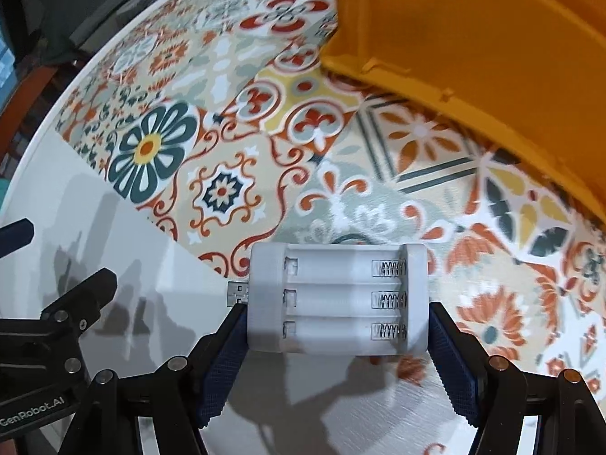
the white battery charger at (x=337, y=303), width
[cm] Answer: ~4.5 cm.
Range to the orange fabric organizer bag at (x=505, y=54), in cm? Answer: ~10.6 cm.
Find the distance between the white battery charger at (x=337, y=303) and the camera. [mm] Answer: ~109 mm.
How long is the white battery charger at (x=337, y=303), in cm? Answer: ~7.2 cm.
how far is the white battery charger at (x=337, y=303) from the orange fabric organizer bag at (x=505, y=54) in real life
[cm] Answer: ~15.3 cm.
